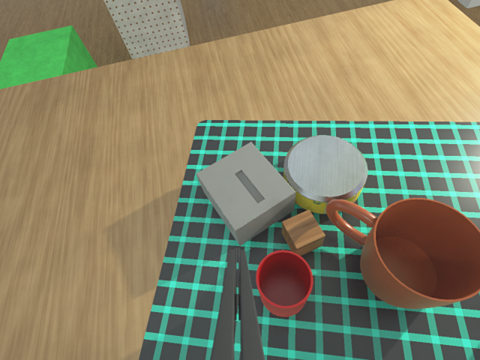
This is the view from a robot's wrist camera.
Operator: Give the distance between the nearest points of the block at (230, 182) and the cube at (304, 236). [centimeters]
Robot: 1.3
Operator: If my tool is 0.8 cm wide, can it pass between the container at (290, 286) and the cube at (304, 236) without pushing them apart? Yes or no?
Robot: yes
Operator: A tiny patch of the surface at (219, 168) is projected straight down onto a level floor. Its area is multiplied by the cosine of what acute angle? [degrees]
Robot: 0
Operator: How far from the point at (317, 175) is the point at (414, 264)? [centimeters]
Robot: 12.1
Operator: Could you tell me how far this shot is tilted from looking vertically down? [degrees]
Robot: 32
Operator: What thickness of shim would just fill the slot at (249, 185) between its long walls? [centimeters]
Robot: 0.9
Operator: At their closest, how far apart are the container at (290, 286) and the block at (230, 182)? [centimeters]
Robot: 3.8
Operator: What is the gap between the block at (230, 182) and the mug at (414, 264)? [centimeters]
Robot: 3.1
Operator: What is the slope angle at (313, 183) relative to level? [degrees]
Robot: 0
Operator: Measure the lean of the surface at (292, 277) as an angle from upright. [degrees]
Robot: 90
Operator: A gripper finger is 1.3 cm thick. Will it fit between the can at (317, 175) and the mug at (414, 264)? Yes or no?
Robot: no
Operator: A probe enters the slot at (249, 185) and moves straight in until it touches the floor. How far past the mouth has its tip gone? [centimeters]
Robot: 0.3
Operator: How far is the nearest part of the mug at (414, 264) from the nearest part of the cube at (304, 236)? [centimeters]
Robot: 1.2
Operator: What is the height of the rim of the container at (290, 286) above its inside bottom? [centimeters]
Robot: 4.8
